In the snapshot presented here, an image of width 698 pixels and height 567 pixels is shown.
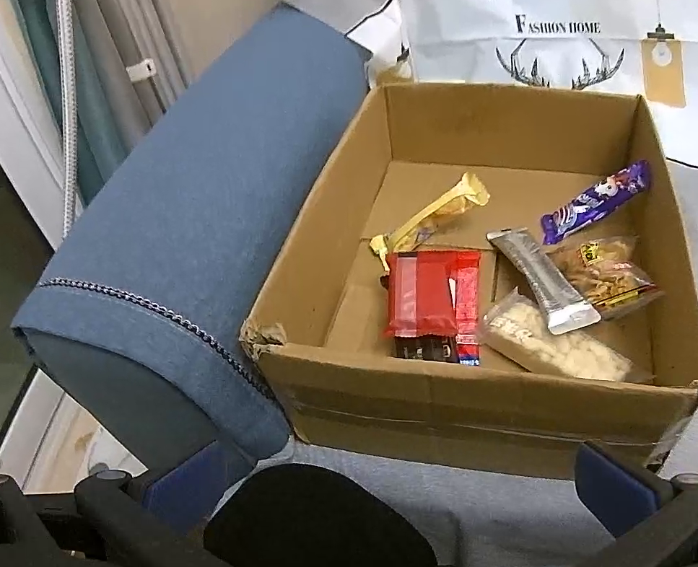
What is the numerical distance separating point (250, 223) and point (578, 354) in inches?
10.39

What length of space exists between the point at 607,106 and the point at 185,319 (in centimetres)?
43.0

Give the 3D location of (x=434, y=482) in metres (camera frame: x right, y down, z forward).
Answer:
(0.062, 0.147, 0.376)

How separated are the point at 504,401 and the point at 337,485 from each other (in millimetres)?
157

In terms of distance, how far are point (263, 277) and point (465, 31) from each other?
1.694 ft

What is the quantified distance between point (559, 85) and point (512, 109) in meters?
0.247

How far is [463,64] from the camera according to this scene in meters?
0.720

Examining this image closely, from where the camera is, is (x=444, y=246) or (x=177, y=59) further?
(x=177, y=59)

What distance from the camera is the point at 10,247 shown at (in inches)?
43.74

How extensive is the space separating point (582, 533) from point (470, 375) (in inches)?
6.62

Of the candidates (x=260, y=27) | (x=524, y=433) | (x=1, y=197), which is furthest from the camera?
(x=1, y=197)

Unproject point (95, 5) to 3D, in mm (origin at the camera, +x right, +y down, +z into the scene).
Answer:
(-428, -461, 734)

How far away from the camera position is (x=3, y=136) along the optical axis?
92.1 cm

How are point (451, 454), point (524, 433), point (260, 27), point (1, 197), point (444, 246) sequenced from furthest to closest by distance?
point (1, 197)
point (260, 27)
point (444, 246)
point (451, 454)
point (524, 433)

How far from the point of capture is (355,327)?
0.448 m

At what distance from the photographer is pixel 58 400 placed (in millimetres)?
1063

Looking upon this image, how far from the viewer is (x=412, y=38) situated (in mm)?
720

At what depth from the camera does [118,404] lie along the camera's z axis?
14.41 inches

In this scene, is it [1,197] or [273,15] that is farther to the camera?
[1,197]

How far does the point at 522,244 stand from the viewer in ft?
1.508

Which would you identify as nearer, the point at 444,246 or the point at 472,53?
the point at 444,246

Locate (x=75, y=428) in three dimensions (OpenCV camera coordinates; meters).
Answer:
(-0.593, 0.297, 1.017)

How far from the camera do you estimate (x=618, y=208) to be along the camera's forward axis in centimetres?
47.9
